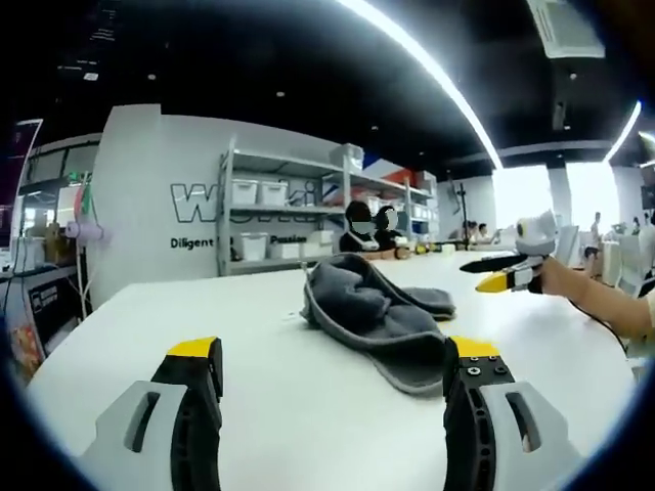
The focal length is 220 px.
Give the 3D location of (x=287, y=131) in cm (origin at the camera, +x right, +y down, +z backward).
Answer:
(-65.6, -168.5, -287.0)

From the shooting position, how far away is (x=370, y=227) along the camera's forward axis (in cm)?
181.4

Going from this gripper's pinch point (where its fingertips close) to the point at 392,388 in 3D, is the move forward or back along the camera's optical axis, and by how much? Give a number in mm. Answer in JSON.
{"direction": "forward", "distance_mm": 47}

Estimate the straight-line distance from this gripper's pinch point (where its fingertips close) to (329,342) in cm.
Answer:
18.3

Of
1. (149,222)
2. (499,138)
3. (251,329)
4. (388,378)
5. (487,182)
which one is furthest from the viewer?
(487,182)

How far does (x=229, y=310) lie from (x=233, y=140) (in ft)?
6.39

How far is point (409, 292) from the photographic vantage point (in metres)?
0.41

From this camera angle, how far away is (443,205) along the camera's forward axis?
500.3cm

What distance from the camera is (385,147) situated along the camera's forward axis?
12.535 ft

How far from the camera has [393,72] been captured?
1879mm

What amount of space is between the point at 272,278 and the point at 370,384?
27.94 inches

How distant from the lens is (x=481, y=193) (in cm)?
466.8

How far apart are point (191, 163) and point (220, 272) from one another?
1.36 m

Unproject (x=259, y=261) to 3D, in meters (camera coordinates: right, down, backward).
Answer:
(-0.704, 0.161, -2.048)

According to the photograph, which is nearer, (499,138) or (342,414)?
(342,414)

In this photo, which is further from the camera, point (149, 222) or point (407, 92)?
point (407, 92)

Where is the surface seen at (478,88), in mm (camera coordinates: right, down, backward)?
(2024, -2151, -1859)

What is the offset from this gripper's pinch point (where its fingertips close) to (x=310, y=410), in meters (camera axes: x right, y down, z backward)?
(-0.015, 0.091, -0.021)

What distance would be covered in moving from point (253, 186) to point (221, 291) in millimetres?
1604

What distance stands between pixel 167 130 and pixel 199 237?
4.655 feet

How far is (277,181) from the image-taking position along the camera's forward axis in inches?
109.35

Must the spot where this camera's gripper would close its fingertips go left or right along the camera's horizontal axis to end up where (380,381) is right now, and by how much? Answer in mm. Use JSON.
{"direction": "right", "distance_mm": 52}

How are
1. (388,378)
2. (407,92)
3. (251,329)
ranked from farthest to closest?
(407,92) → (251,329) → (388,378)

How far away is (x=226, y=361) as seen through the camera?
0.22 m

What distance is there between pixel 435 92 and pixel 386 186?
1.78 m

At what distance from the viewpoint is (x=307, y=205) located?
310.2 cm

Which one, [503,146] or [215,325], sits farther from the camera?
[503,146]
